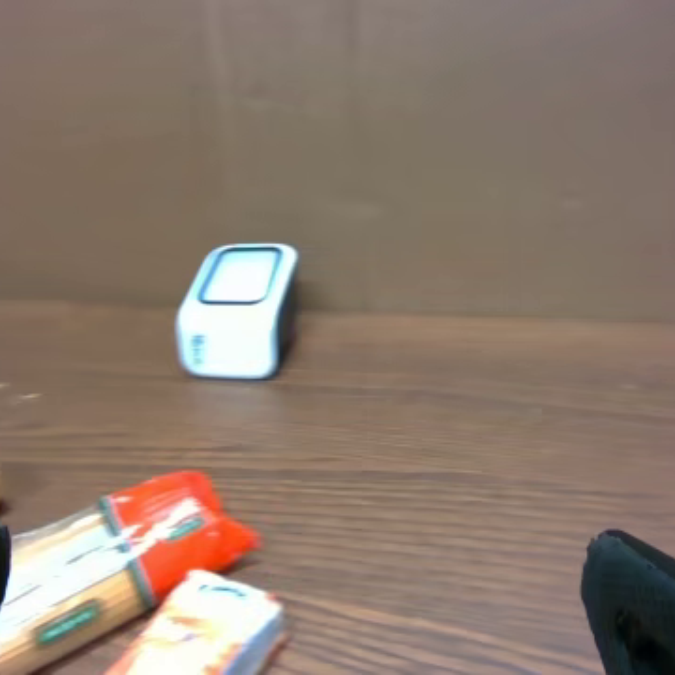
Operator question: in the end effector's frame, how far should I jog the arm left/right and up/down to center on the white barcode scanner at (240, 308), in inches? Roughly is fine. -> Move the gripper 2 in to the left and 5 in down.
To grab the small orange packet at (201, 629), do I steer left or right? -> Left.
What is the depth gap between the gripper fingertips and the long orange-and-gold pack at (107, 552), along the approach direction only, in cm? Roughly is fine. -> Approx. 17 cm.
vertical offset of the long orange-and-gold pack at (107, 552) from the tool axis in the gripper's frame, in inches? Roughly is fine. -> It's 6 in down.
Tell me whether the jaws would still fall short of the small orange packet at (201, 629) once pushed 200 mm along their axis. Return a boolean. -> false
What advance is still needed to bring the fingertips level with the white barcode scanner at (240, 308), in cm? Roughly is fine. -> Still 42 cm.
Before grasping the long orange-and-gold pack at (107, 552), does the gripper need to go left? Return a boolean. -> true
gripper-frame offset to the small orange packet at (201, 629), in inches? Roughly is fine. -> Measured from the fingertips in the end effector's frame, the small orange packet at (201, 629) lies 2 in to the left, 6 in down and 5 in forward.
